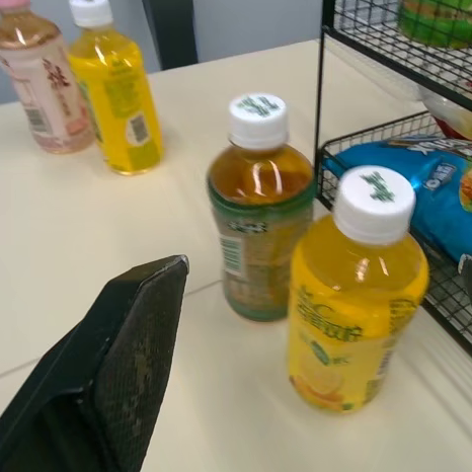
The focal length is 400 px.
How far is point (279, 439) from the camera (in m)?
0.232
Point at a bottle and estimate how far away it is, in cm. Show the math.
Pixel: (361, 269)
Endpoints: (292, 259), (411, 315)
Size in pixels = sqrt((411 - 292)^2 + (315 - 259)^2) = 132 px
Physical size ≈ 5.8 cm
Depth = focal length * physical size / size in pixels = 400 * 5.8 / 132 = 17.6 cm
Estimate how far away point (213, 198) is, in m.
0.215
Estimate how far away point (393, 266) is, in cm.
16.6
